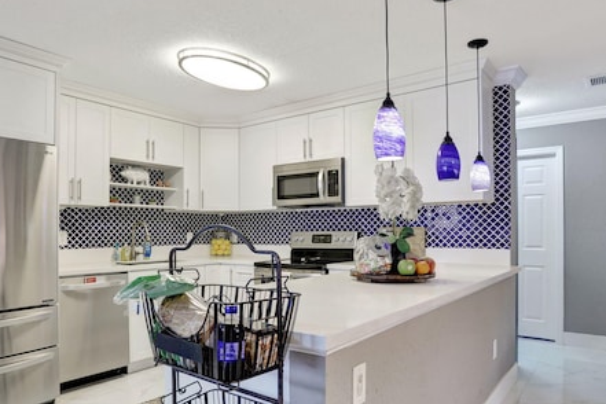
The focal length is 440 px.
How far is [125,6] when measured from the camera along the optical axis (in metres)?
2.33

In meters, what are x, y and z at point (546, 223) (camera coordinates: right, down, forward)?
(2.55, 0.23, 4.73)

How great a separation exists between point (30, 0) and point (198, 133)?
7.93ft

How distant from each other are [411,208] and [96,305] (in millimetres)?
2554

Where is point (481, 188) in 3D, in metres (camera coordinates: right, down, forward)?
(1.17, -0.08, 2.95)

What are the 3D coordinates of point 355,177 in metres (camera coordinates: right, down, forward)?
(0.45, -0.20, 3.85)

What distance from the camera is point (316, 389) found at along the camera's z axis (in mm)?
1119

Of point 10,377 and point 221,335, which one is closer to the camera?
point 221,335

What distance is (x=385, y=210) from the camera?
1988mm

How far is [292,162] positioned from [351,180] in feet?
2.20

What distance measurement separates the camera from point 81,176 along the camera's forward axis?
11.6 ft

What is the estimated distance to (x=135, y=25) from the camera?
2540 millimetres

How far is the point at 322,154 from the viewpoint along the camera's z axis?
4.05m

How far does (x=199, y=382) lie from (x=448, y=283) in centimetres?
117

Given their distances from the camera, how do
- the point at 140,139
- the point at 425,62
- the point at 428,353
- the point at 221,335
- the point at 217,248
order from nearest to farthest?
1. the point at 221,335
2. the point at 428,353
3. the point at 425,62
4. the point at 140,139
5. the point at 217,248

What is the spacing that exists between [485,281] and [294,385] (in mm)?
1354

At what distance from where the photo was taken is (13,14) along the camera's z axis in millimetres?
2379

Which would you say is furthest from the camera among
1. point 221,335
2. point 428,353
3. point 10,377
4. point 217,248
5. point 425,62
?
point 217,248

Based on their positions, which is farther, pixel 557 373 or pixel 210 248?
pixel 210 248

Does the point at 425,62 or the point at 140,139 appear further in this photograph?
the point at 140,139

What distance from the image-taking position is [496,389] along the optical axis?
9.34ft

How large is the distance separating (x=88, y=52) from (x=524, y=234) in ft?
14.7

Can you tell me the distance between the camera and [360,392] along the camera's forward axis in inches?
50.2
